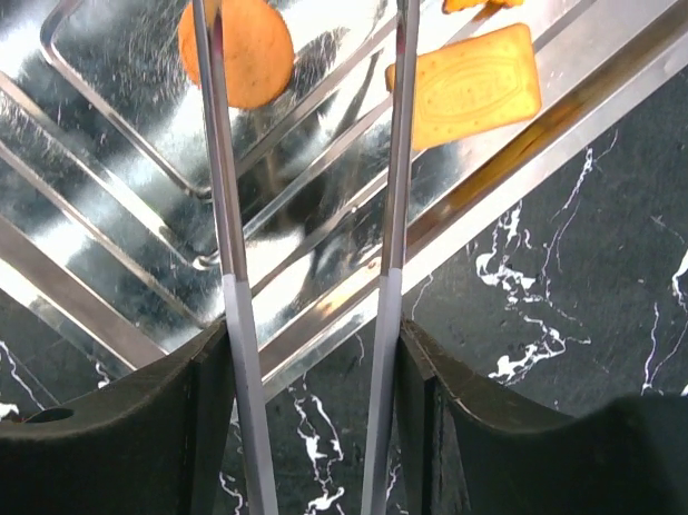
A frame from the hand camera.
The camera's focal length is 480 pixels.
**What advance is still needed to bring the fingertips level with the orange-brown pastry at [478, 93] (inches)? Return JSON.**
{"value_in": 3.6}

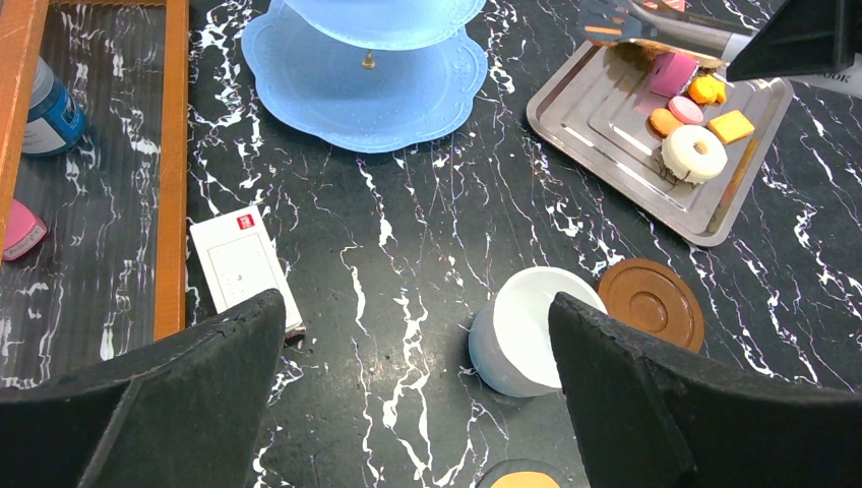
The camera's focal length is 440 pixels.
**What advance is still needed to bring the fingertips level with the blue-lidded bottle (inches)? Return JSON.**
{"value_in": 8.9}

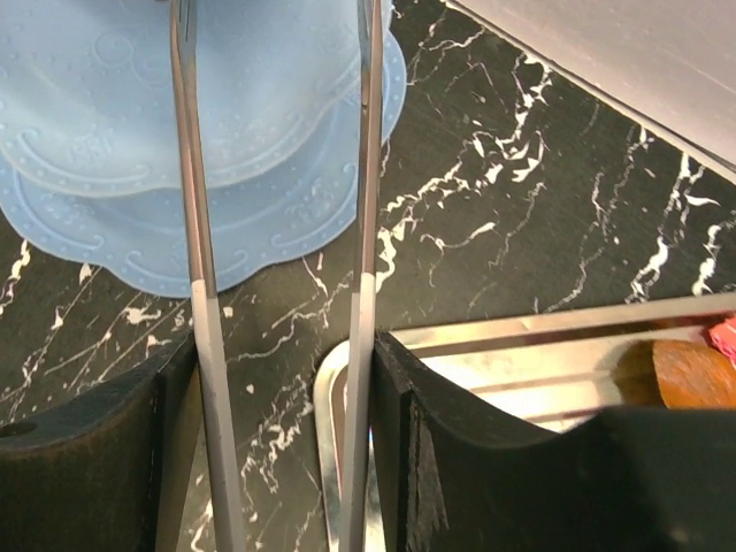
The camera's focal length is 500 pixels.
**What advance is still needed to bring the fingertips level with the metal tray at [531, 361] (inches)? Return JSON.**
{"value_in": 3.1}

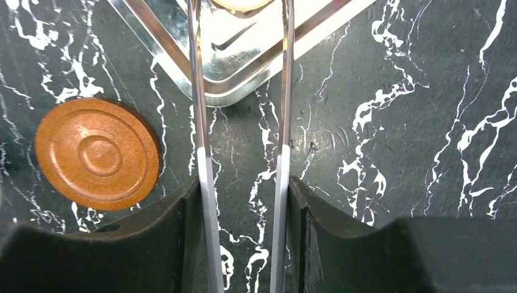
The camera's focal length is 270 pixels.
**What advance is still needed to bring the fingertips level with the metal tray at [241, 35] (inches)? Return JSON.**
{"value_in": 5.1}

